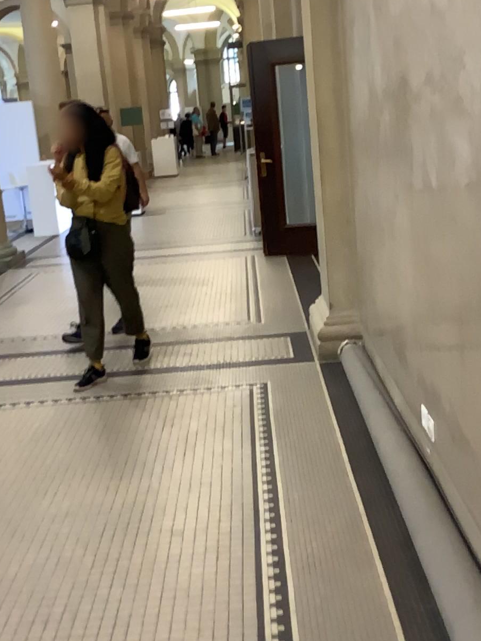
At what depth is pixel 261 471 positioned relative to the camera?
366cm

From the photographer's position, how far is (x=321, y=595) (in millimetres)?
2737

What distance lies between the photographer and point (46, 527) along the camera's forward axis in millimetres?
3328

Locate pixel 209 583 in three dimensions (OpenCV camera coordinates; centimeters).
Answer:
(-10, 87, 285)

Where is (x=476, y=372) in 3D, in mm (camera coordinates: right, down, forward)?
(674, 147, 2438)

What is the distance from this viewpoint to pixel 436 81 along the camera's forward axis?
256 centimetres

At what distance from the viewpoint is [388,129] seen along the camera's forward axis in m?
3.57

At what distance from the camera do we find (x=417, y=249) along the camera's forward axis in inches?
125

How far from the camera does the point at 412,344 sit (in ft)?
11.4

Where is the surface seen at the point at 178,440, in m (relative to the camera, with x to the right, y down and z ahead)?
(-0.30, 0.57, 4.08)

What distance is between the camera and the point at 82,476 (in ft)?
12.4

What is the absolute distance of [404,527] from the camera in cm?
301
